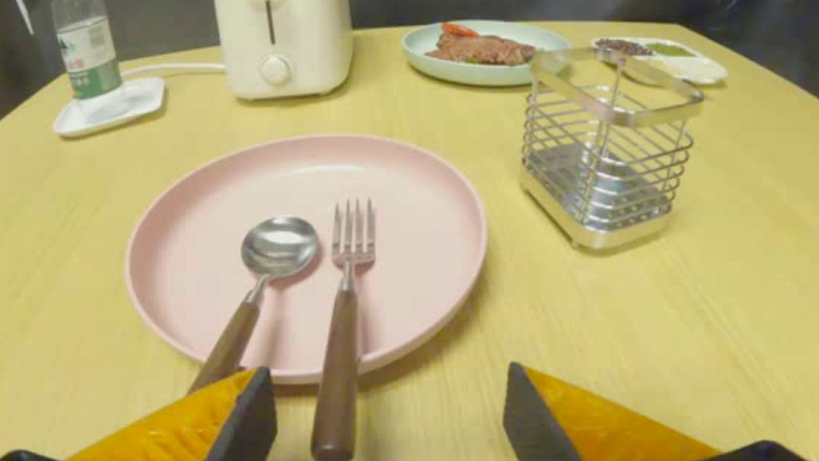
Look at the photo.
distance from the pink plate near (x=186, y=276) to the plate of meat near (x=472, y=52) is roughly 37.9 cm
